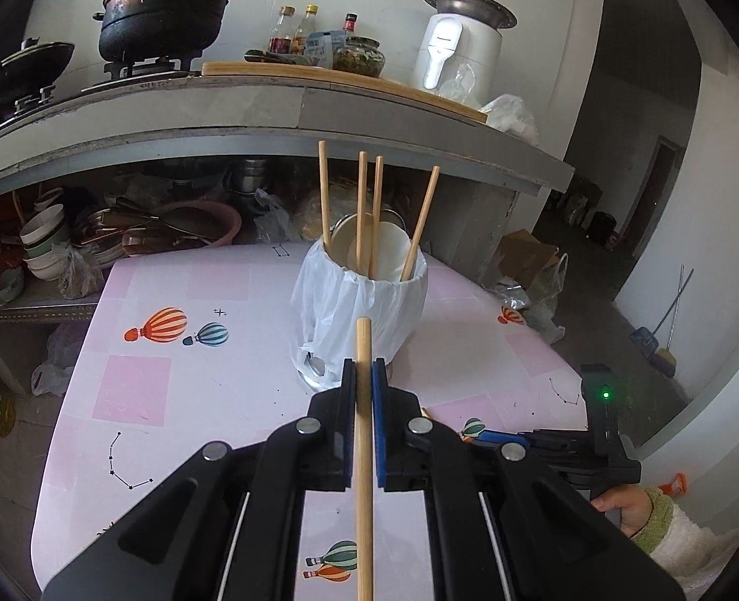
Q1. Please report the distance between the lens and the point at (x=485, y=216). Answer in meters.
A1. Around 0.603 m.

Q2. For the log: distance between the holder @ (x=362, y=296) and the chopstick @ (x=363, y=463), in meters?
A2. Approximately 0.137 m.

Q3. What's the extra depth of the point at (x=159, y=179) beyond the holder @ (x=362, y=296), in meters?
A3. 0.366 m, approximately.

Q4. Work out how far the point at (x=386, y=72) is from the camera's viewpoint. Answer in meters.
A4. The camera is 0.743 m from the point at (x=386, y=72).

Q5. Looking at this photo, what's the depth of the chopstick @ (x=363, y=463), in meters?
A5. Roughly 0.115 m.

Q6. is the point at (x=433, y=226) closer than 1 m to the camera
(yes/no)
A6. yes

Q7. Is the distance from the camera to the point at (x=385, y=535) greater than the distance to the point at (x=216, y=151)? (yes/no)
A7. no

